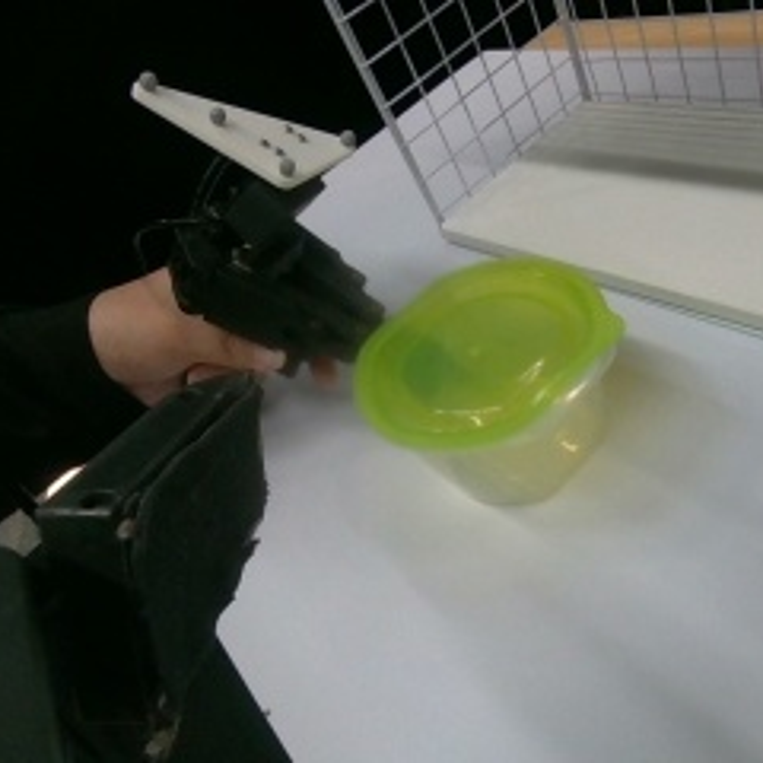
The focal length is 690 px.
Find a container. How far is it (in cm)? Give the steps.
Location: (491, 373)
Opposite edges: (407, 303), (599, 433)
Size in the image = sqrt((599 - 407)^2 + (433 - 303)^2) = 232 px
Actual size ≈ 10.3 cm
Distance from the camera = focal length * actual size / size in the image = 690 * 10.3 / 232 = 30.6 cm
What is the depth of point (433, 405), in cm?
27.9
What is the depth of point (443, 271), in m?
0.437
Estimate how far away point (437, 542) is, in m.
0.293
